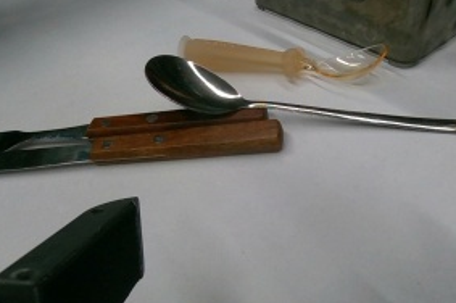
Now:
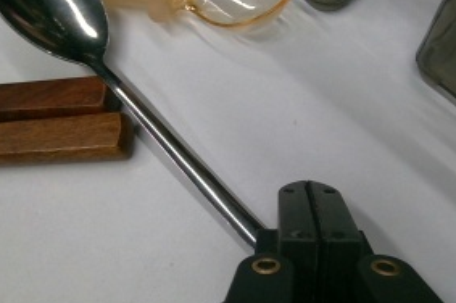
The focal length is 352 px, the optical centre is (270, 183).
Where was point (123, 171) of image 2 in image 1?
[276, 158]
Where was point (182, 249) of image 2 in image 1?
[329, 201]
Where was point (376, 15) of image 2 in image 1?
[439, 68]
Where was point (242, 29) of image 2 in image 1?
[348, 78]
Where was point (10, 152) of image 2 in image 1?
[202, 143]
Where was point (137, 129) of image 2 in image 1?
[282, 135]
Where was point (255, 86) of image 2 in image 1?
[362, 109]
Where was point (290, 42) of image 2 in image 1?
[382, 85]
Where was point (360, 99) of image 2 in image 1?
[440, 113]
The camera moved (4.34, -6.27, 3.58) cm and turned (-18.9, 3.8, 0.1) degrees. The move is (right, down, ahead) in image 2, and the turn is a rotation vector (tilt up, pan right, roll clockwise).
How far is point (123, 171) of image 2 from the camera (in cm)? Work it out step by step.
Same point in image 1: (276, 158)
Lens distortion: small
Without the rotation = (276, 158) rotated by (18.9, -3.8, -0.1) degrees = (252, 34)
Disparity in y = 34 - 171 = -137 px
Pixels from centre = 34 - 183 = -149 px
Depth = (focal length * move down - pixels from centre * move ahead) / disparity = (352 * (-6.27) - (-149) * 3.58) / (-137) = (-2207.04 - (-533.42)) / (-137) = -1673.62 / (-137) = 12.2 cm
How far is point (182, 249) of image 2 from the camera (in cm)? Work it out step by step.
Same point in image 1: (329, 201)
Lens distortion: small
Without the rotation = (329, 201) rotated by (18.9, -3.8, -0.1) degrees = (307, 82)
Disparity in y = 82 - 249 = -167 px
Pixels from centre = 82 - 183 = -101 px
Depth = (focal length * move down - pixels from centre * move ahead) / disparity = (352 * (-6.27) - (-101) * 3.58) / (-167) = (-2207.04 - (-361.58)) / (-167) = -1845.46 / (-167) = 11.1 cm
